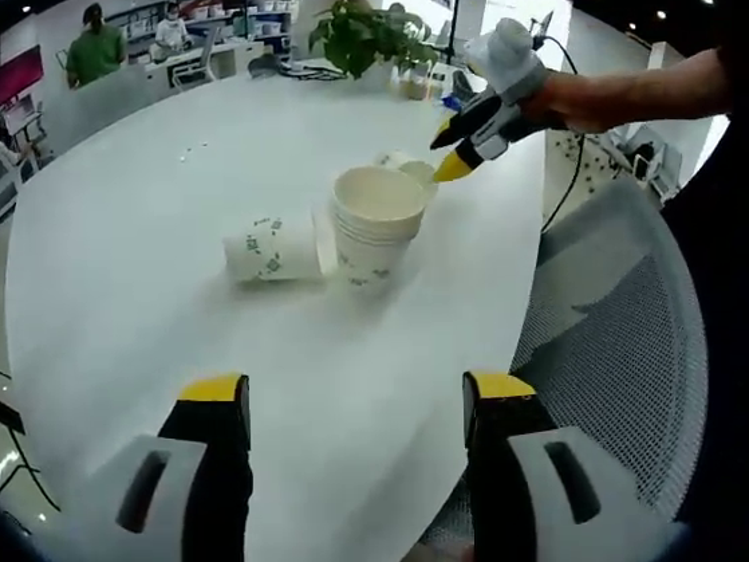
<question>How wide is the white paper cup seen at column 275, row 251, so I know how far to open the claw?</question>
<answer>I'd say 2.2 inches.</answer>
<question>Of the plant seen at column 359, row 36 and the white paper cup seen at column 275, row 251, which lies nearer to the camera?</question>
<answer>I'd say the white paper cup.</answer>
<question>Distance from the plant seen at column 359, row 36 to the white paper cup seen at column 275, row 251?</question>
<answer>Around 27.5 inches, point to point.</answer>
